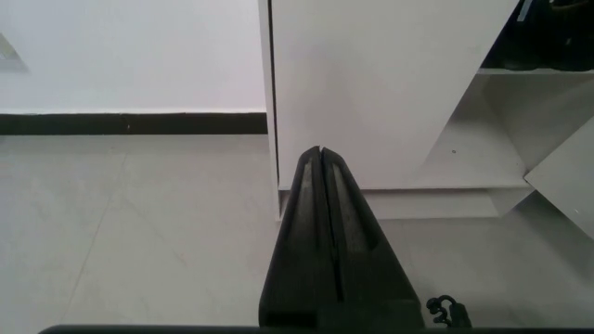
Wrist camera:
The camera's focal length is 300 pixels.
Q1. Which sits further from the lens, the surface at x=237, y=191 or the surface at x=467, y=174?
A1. surface at x=237, y=191

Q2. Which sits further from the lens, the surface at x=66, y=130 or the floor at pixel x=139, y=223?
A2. surface at x=66, y=130

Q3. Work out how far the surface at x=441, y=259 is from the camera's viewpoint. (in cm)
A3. 53.5

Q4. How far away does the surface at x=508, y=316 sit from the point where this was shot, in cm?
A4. 48.3

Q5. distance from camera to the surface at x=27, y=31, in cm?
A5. 49.2

